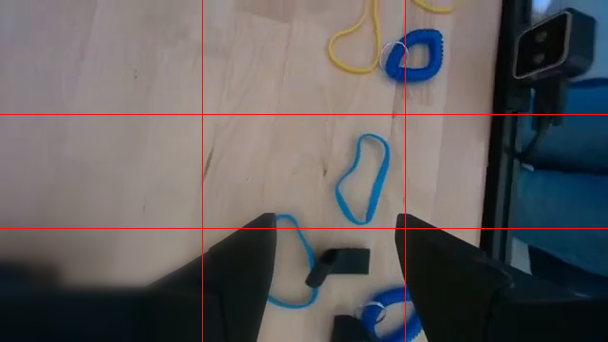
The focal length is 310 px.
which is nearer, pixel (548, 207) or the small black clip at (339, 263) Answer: The small black clip at (339, 263) is nearer.
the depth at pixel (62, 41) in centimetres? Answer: It's about 21.6 centimetres away.
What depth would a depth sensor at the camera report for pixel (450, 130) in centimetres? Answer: Depth: 26.6 centimetres.
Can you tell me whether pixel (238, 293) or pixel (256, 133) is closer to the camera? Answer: pixel (238, 293)
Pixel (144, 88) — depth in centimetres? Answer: 22.3 centimetres from the camera.
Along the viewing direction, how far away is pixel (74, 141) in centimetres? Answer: Somewhere near 21.2 centimetres.
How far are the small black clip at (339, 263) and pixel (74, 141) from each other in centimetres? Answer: Looks like 20.8 centimetres.
